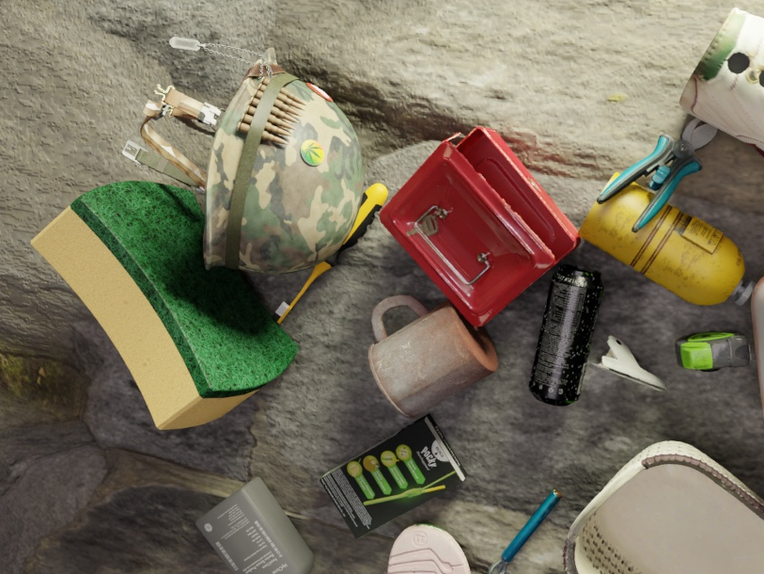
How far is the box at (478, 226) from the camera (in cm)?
85.2
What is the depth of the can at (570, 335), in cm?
86.2
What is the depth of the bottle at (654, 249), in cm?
81.0
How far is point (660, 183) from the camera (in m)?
0.776
